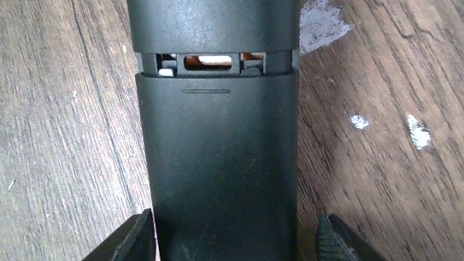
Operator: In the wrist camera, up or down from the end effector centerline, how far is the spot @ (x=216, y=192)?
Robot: 1.9 centimetres up.
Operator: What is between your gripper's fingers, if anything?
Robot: a black plastic object
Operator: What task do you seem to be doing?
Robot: grasping or handling an object
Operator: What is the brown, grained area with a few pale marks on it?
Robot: a wooden surface
